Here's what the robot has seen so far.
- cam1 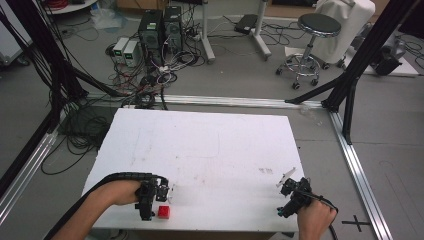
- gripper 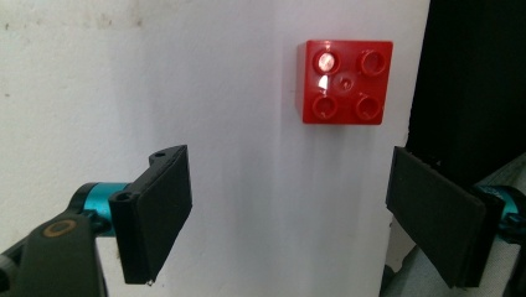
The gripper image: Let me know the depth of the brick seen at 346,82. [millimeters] About 106 millimetres
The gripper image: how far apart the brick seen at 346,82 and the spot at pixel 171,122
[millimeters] About 96 millimetres
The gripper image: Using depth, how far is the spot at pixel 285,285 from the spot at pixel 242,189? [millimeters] About 74 millimetres
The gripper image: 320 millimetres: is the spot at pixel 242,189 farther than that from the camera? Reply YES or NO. NO
